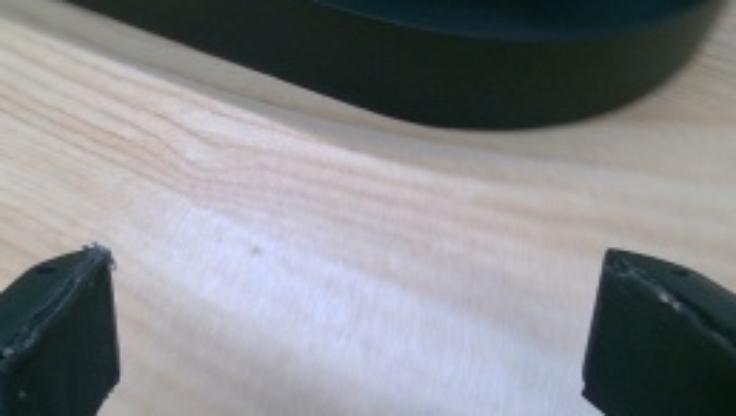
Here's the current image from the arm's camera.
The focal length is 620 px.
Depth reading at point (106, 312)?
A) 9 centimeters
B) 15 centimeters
A)

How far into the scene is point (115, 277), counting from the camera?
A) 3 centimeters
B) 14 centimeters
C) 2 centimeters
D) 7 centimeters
B)

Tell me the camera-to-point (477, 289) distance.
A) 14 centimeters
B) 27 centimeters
A)

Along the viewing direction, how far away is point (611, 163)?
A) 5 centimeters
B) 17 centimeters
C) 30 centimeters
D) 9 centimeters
B)

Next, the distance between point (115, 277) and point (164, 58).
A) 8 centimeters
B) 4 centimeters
A)

